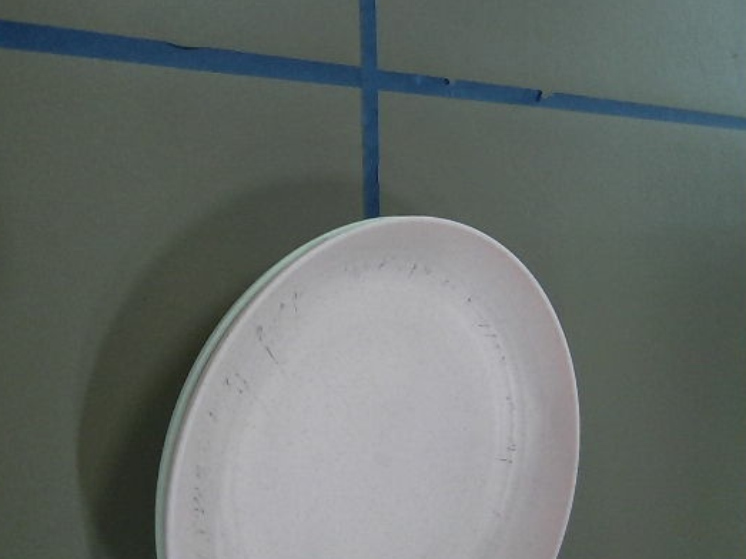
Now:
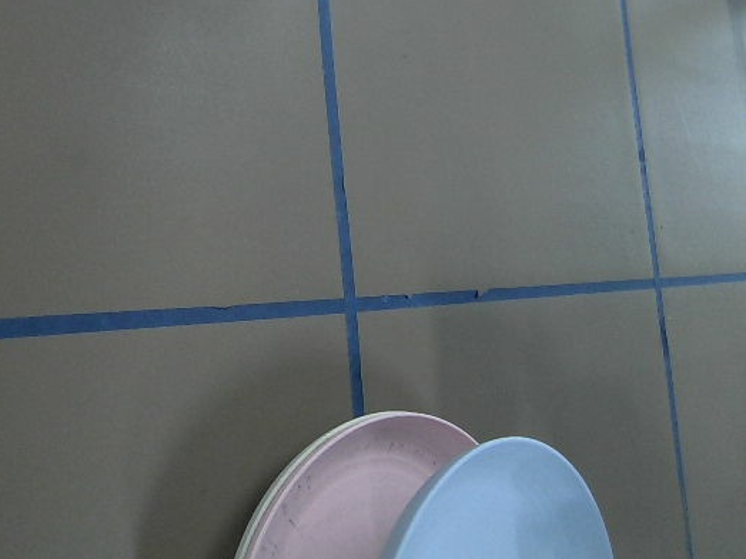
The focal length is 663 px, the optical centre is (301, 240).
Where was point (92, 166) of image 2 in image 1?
out of view
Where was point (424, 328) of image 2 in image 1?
[467, 128]
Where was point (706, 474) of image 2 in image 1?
out of view
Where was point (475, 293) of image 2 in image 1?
[537, 93]
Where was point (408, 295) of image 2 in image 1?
[449, 81]
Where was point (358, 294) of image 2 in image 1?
[381, 65]
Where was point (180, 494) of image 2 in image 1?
[110, 299]
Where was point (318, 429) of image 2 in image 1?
[315, 240]
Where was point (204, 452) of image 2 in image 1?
[148, 247]
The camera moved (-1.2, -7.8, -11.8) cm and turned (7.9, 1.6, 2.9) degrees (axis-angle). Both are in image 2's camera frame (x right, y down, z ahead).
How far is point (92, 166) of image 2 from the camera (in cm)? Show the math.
Same point in image 1: out of view, so can't triangulate
Estimated depth ≈ 36.3 cm
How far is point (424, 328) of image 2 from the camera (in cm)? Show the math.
Same point in image 1: (467, 128)
Lens distortion: small
Without the rotation = (467, 128) rotated by (-7.9, -1.6, -2.9) degrees = (442, 213)
Shift in y = 213 - 328 = -115 px
Pixels from centre = 213 - 240 = -27 px
Depth = (focal length · move down - pixels from centre · move ahead) / shift = (663 · (-7.8) - (-27) · (-11.8)) / (-115) = (-5171.4 - 318.6) / (-115) = -5490 / (-115) = 47.7 cm
